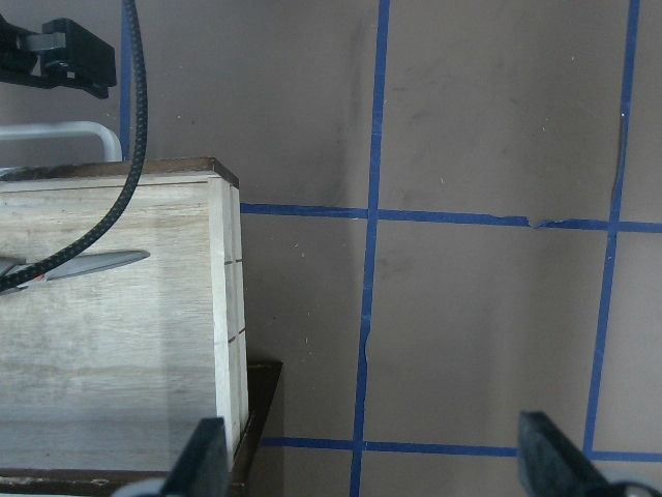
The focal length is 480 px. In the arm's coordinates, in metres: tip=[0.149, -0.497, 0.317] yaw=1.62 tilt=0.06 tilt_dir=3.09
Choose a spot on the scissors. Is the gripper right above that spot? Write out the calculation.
Scissors: pixel (84, 264)
Where the gripper would land: (346, 295)
Offset right in the image ≈ -0.196 m
Offset up in the image ≈ 0.044 m
Image right, in the arm's axes = (cos(yaw), sin(yaw)) = (cos(1.62), sin(1.62)) = (-0.049, 0.999)
Image up, in the arm's axes = (-sin(yaw), cos(yaw)) = (-0.999, -0.049)
Move = offset right · image right + offset up · image up = -0.196 · (-0.049, 0.999) + 0.044 · (-0.999, -0.049) = (-0.034, -0.198) m
Target = tip + move = (0.149, -0.497) + (-0.034, -0.198) = (0.115, -0.695) m
Distance to move = √((-0.034)² + (-0.198)²) = 0.201 m
Lined up (within 0.02 m)? 0.201 ≥ 0.02, so no
